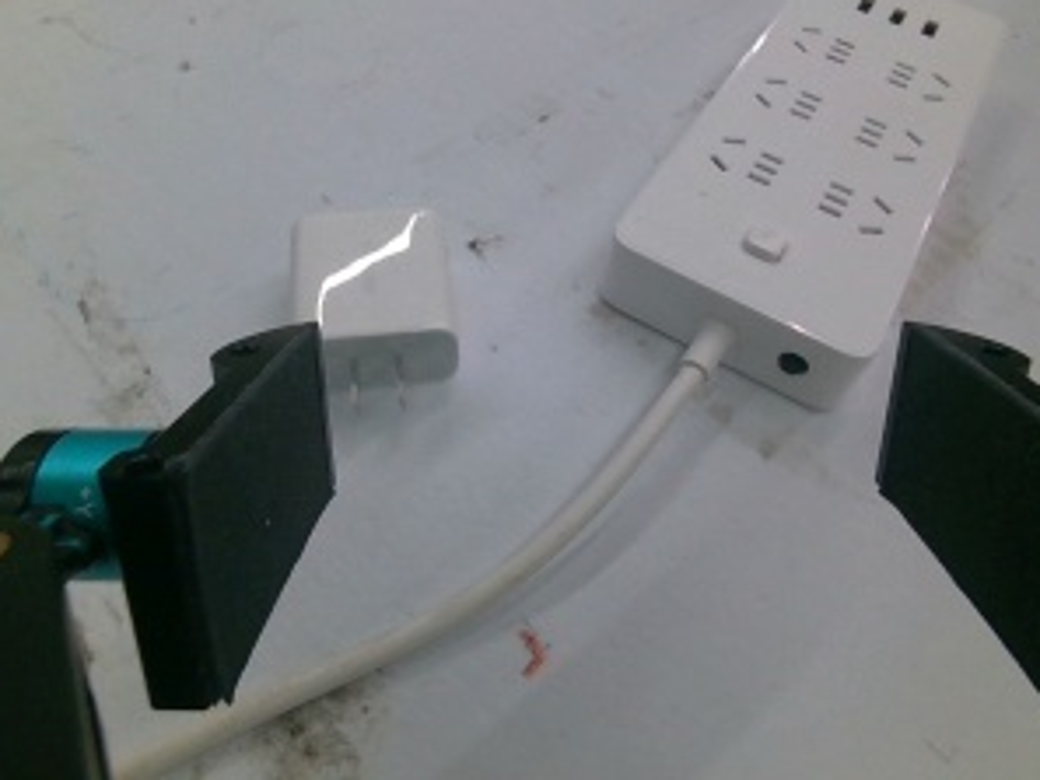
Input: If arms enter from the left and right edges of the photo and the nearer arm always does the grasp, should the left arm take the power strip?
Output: no
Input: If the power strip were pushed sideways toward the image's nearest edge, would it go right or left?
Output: right
